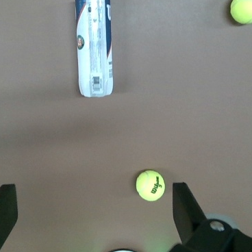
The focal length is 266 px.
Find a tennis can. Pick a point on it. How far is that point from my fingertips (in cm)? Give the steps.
Where the fingertips would meet: pixel (95, 187), depth ≈ 16.4 cm
Tennis can: pixel (94, 45), depth ≈ 53.7 cm
Forward = object depth − fingertip depth = 53.7 − 16.4 = 37.3 cm
Right of the fingertips ≈ -2.6 cm
Down from the fingertips ≈ -15.1 cm
Straight-line distance = √(forward² + right² + down²) = √(37.3² + (-2.6)² + (-15.1)²) = 40.3 cm
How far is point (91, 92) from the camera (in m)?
0.558
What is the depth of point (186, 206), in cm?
12.4
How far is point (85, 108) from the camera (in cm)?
63.4
